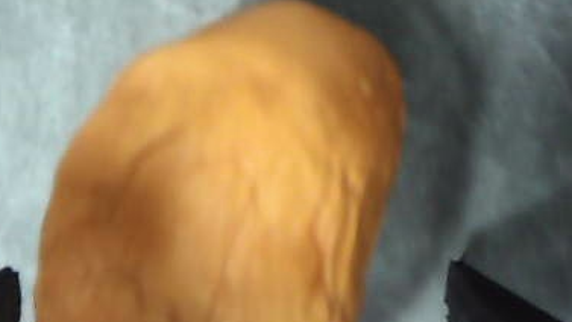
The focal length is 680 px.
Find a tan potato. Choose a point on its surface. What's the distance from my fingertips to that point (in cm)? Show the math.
Where the fingertips would meet: pixel (237, 288), depth ≈ 12.3 cm
Tan potato: pixel (214, 216), depth ≈ 9.0 cm
Forward = object depth - fingertip depth = 9.0 - 12.3 = -3.3 cm
Right of the fingertips ≈ -0.3 cm
Down from the fingertips ≈ -1.7 cm
Straight-line distance = √(forward² + right² + down²) = √((-3.3)² + (-0.3)² + (-1.7)²) = 3.7 cm
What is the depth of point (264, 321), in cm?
9.1
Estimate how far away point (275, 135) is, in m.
0.089
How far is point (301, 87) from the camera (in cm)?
9.0
